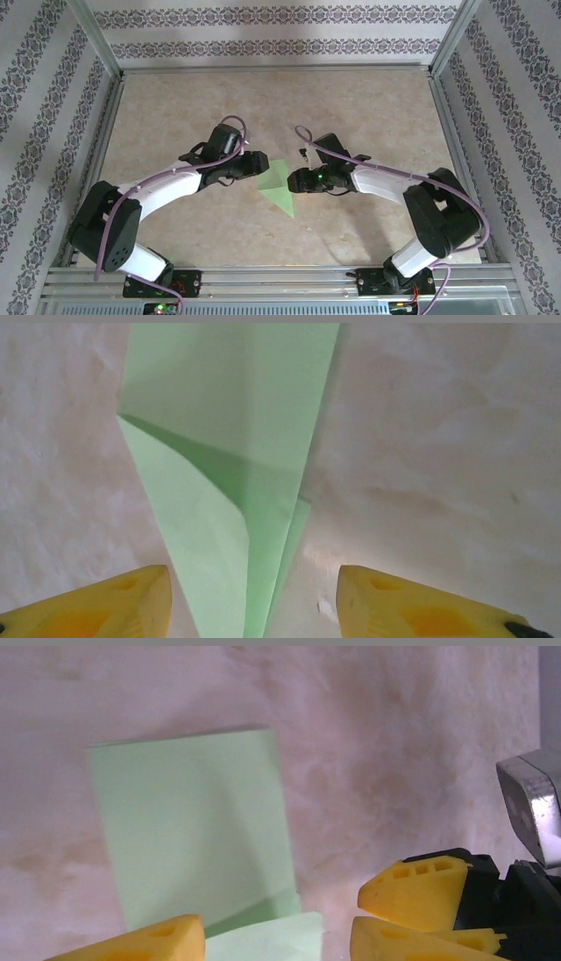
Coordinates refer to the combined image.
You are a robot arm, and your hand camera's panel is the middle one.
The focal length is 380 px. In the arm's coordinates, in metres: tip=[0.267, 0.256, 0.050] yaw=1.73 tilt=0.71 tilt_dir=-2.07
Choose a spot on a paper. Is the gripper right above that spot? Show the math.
Paper: pixel (233, 390)
Spot straight below the gripper: (319, 544)
Offset right in the image ≈ -0.033 m
Offset up in the image ≈ 0.053 m
Image right, in the arm's axes = (cos(yaw), sin(yaw)) = (cos(1.73), sin(1.73)) = (-0.159, 0.987)
Image up, in the arm's axes = (-sin(yaw), cos(yaw)) = (-0.987, -0.159)
Move = offset right * image right + offset up * image up = -0.033 * (-0.159, 0.987) + 0.053 * (-0.987, -0.159) = (-0.047, -0.041) m
Target = tip + move = (0.267, 0.256) + (-0.047, -0.041) = (0.220, 0.215) m
Distance to move = sqrt((-0.047)^2 + (-0.041)^2) = 0.062 m
Lined up (within 0.02 m)? 0.062 >= 0.02, so no
